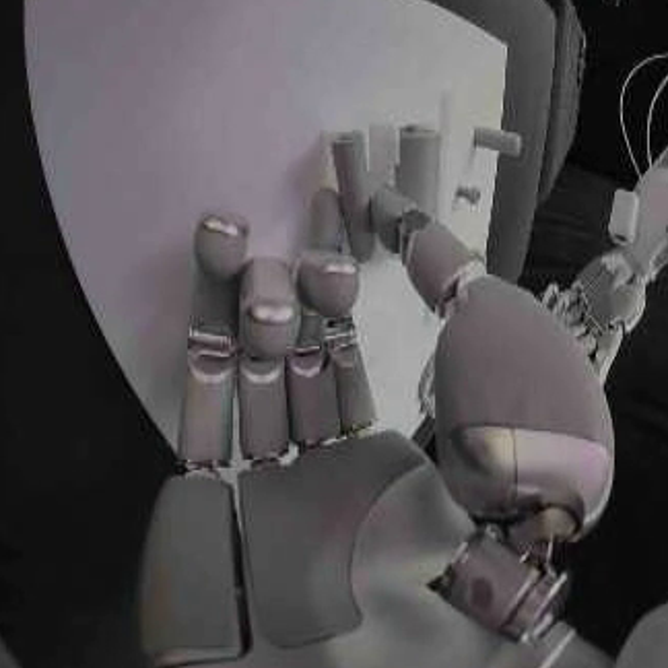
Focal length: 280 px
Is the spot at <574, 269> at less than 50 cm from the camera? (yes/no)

no

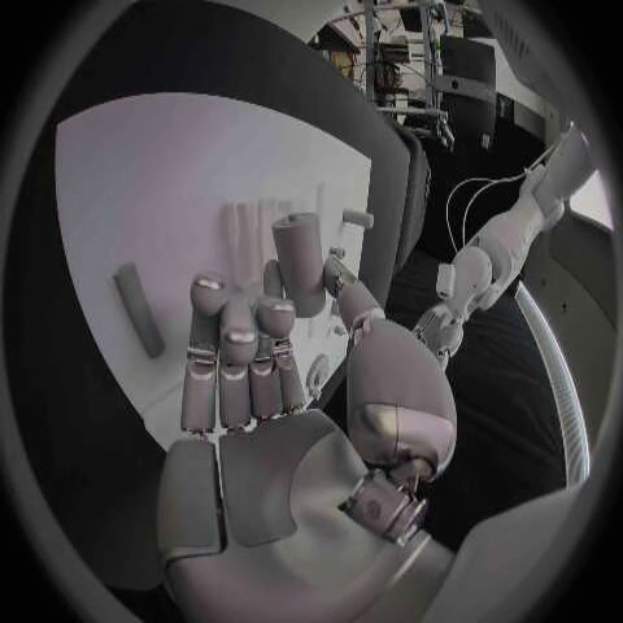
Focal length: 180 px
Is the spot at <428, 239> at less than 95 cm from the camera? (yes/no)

no

